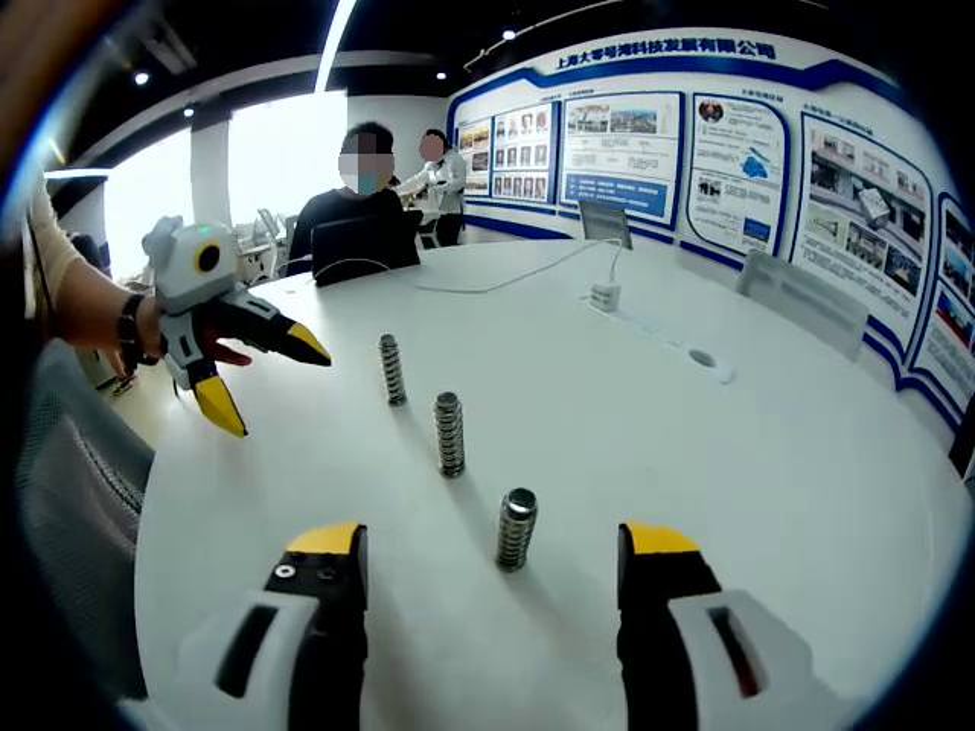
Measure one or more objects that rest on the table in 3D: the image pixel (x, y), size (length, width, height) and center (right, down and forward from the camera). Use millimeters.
1. metal spring: [518, 507]; [13, 11, 58]; [11, 76, 128] mm
2. metal spring: [448, 416]; [15, 8, 58]; [-21, 43, 181] mm

